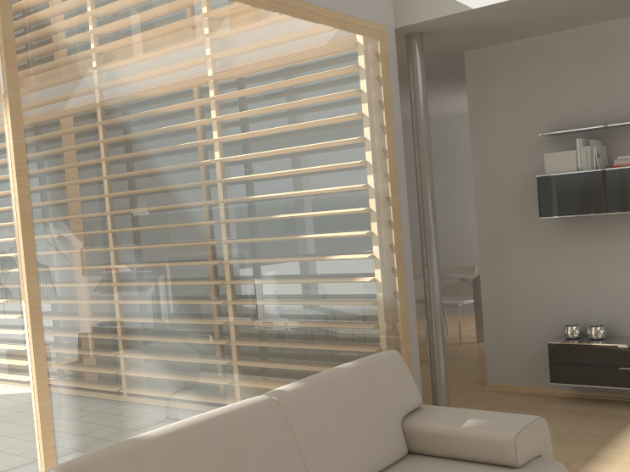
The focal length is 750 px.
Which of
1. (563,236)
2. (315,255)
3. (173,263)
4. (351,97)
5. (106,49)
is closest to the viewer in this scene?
(106,49)

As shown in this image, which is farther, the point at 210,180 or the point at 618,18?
the point at 618,18

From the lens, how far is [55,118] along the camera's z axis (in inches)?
119

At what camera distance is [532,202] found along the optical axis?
18.5 feet

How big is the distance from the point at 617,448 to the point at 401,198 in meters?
2.04

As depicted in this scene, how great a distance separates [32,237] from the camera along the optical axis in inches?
115

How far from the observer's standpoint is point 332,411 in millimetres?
2914

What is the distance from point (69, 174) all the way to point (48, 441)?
3.42ft

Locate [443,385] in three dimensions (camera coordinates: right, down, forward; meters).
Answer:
(0.90, 1.05, 5.22)

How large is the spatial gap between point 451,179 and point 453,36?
16.5 feet

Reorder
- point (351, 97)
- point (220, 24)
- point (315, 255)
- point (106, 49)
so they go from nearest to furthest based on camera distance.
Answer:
point (106, 49)
point (220, 24)
point (315, 255)
point (351, 97)

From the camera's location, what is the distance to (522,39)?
5609 mm

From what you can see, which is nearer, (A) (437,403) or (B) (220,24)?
(B) (220,24)

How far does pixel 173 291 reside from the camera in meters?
3.44

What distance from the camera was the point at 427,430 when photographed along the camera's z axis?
10.3 feet

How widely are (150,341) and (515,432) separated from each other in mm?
1596

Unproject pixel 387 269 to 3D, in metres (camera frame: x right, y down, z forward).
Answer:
(0.46, 0.22, 4.82)

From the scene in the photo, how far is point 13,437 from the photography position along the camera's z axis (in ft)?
9.34

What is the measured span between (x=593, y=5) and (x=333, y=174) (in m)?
2.05

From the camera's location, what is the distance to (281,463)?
2612mm

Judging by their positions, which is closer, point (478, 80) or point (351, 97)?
point (351, 97)

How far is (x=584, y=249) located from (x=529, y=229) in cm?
45

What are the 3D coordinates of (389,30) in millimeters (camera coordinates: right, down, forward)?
(495, -1355, 4975)
